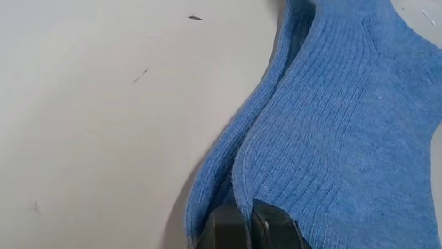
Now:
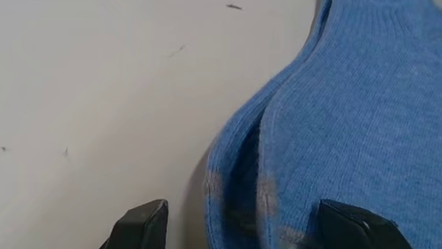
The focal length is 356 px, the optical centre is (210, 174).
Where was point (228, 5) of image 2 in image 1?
[190, 17]
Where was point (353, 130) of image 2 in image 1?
[323, 163]
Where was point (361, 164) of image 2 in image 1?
[331, 198]
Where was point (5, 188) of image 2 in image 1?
out of view
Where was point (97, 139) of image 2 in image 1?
[67, 187]
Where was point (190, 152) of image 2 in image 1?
[166, 193]
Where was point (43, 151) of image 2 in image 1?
[9, 207]
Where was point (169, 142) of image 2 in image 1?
[143, 184]
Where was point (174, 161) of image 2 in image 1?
[150, 204]
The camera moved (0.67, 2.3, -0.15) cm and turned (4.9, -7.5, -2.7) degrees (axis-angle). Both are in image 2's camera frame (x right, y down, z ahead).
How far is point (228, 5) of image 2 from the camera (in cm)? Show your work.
Same point in image 1: (190, 17)
Lens distortion: small
Without the rotation = (190, 17) rotated by (-4.9, 7.5, 2.7) degrees = (243, 52)
Shift in y = 52 - 5 = 47 px
Pixels from centre = 52 - 174 = -122 px
Depth = (focal length * move down - pixels from centre * move ahead) / shift = (356 * 2.3 - (-122) * (-0.15)) / 47 = (818.8 - 18.3) / 47 = 800.5 / 47 = 17.0 cm
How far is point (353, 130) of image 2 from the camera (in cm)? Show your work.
Same point in image 1: (323, 163)
Lens distortion: small
Without the rotation = (323, 163) rotated by (-4.9, 7.5, 2.7) degrees = (377, 200)
Shift in y = 200 - 130 = 70 px
Pixels from centre = 200 - 174 = 26 px
Depth = (focal length * move down - pixels from centre * move ahead) / shift = (356 * 2.3 - 26 * (-0.15)) / 70 = (818.8 - (-3.9)) / 70 = 822.7 / 70 = 11.8 cm
